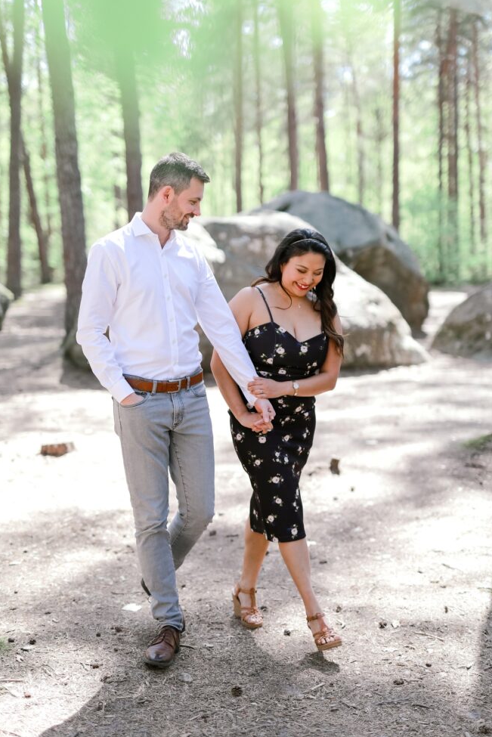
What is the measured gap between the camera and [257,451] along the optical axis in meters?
3.42

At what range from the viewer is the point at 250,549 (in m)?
3.73

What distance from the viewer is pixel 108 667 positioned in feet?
10.9

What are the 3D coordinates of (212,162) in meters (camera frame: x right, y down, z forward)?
(-1.16, -7.18, 26.47)

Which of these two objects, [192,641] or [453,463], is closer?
[192,641]

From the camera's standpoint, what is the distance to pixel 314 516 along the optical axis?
5.28 m

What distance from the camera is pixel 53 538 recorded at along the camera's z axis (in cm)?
482

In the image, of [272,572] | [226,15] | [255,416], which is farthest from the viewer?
[272,572]

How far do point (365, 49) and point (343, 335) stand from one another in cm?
1638

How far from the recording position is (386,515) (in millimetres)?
5220

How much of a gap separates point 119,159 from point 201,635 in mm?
25247

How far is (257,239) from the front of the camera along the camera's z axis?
10896 mm

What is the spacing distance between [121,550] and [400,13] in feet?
10.9

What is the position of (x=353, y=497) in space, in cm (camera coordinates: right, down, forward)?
(79, 95, 561)

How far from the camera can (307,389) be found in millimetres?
3438

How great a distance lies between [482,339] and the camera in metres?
11.5

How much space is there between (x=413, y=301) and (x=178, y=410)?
1142cm

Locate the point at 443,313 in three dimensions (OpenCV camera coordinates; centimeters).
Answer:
(429, -120, 1647)

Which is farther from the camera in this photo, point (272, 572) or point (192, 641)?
point (272, 572)

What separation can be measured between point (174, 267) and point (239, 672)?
179 centimetres

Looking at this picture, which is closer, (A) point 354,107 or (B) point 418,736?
(B) point 418,736

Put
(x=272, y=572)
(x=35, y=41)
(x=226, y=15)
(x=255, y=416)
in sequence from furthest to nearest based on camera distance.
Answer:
1. (x=35, y=41)
2. (x=272, y=572)
3. (x=255, y=416)
4. (x=226, y=15)

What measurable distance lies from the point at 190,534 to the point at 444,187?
1143 inches
